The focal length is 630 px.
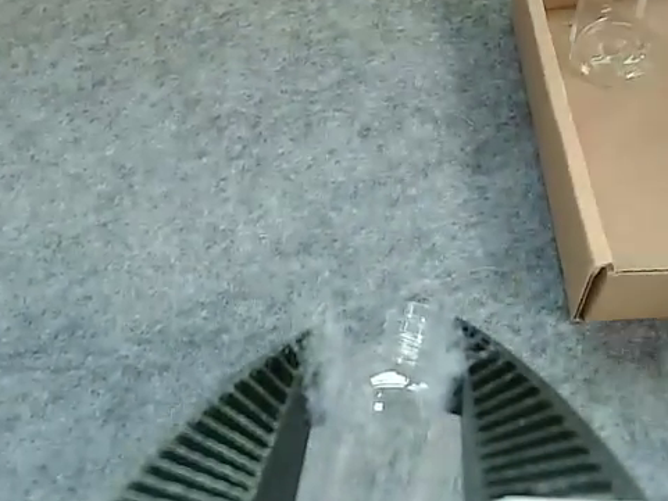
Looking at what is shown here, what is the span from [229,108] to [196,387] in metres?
0.13

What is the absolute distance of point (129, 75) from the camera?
30.2 cm

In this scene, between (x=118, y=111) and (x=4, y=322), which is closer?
(x=4, y=322)

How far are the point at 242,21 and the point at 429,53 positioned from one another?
0.10 m

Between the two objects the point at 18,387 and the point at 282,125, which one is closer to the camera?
the point at 18,387

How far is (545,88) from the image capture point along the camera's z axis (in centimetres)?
21.1

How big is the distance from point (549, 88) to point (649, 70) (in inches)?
2.95

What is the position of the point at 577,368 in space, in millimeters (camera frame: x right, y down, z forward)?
(79, 38, 203)

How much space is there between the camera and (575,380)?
0.661ft

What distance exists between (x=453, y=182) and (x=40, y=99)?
0.661 ft

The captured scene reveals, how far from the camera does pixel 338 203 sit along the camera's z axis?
248 millimetres

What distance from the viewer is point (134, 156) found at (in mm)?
277

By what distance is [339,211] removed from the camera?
0.808 feet

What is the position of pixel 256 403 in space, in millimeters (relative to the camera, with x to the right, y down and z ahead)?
(-14, 27, 110)

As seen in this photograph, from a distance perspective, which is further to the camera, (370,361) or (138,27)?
(138,27)

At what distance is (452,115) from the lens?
0.853 feet

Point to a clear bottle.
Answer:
(388,410)

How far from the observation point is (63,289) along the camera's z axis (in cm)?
25.0
